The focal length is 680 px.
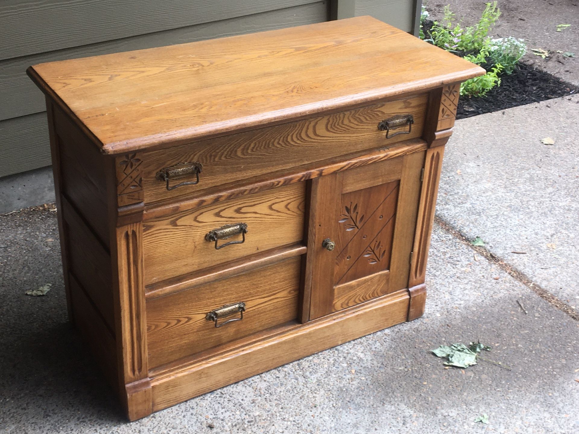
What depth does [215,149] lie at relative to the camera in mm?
1976

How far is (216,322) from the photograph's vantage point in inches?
89.6

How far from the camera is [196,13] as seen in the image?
3.32 metres

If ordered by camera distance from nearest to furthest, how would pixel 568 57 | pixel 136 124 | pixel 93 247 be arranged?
pixel 136 124 → pixel 93 247 → pixel 568 57

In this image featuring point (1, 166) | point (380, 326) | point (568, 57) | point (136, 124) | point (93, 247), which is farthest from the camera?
point (568, 57)

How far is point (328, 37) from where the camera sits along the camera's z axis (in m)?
2.53

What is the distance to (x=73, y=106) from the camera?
1.92 metres

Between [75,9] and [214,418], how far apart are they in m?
1.88

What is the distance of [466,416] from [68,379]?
54.7 inches

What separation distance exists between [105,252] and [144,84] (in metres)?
0.53

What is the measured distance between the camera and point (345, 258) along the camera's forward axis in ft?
8.09

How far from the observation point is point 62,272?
295 centimetres

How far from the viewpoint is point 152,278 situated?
2.07 meters

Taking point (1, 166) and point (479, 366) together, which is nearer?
point (479, 366)

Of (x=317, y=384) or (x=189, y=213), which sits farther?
(x=317, y=384)

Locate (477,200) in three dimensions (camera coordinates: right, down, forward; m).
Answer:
(0.99, -0.09, 3.59)

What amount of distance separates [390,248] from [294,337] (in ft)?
1.61

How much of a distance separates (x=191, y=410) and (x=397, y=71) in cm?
133

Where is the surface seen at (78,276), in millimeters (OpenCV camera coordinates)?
(-762, 216, 2469)

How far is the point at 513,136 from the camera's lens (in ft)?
13.9

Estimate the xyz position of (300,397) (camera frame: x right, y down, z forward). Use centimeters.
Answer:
(4, 63, 239)

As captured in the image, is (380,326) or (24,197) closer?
(380,326)

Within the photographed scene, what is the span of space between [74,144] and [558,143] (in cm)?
308
